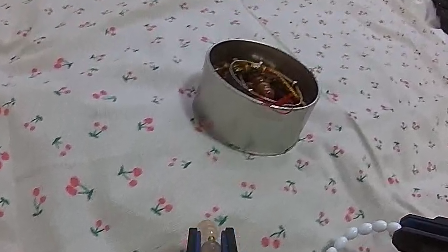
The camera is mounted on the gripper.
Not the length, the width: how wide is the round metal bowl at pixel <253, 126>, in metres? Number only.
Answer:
0.085
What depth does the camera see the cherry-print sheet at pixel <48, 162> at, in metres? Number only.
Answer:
0.181
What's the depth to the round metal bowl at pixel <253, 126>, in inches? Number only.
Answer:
8.6
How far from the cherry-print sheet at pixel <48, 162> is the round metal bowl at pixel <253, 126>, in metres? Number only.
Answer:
0.143
